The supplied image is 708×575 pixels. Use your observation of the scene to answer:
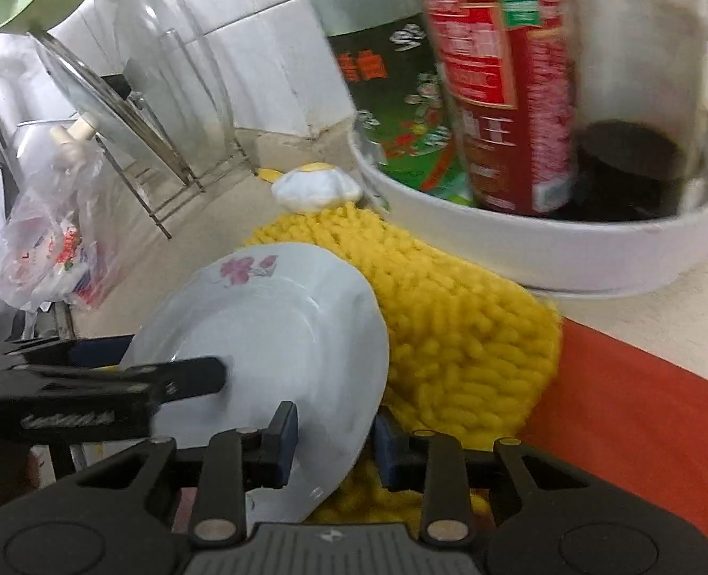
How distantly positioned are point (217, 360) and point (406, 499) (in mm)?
102

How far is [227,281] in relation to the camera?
0.192 meters

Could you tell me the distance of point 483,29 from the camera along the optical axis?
12.9 cm

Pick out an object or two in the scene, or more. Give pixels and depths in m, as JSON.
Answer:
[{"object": "round white tray", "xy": [593, 248], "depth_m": 0.162}, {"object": "red mat", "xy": [646, 430], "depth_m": 0.137}]

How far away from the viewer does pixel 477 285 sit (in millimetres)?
195

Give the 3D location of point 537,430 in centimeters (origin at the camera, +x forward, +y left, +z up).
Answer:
(15.7, -8.4, -6.2)

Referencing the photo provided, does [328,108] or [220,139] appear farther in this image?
[220,139]

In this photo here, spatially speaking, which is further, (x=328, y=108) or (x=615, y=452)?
(x=328, y=108)

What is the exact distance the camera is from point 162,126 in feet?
1.136

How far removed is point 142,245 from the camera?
38.2cm

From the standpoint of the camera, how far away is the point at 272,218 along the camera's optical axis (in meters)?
0.342

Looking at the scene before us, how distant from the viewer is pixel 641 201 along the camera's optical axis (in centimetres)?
14.8

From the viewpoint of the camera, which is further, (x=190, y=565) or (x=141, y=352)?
(x=141, y=352)

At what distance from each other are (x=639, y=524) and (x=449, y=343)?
0.453 feet

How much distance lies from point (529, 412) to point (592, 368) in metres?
0.043

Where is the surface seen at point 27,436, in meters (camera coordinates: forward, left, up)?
(0.092, 0.109, -0.048)

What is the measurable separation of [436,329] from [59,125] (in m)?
0.437

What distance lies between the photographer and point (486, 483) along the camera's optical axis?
84 millimetres
